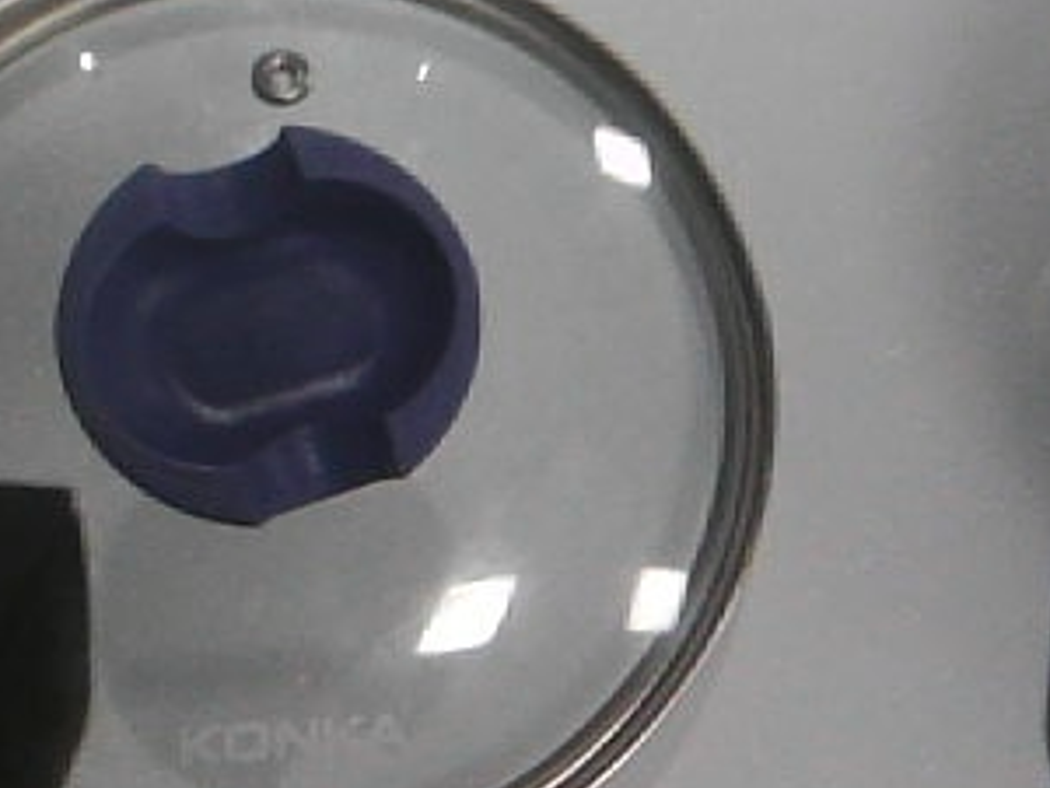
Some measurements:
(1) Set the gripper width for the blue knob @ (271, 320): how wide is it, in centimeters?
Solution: 6.1 cm
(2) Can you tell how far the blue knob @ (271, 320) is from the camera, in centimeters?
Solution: 26.1 cm
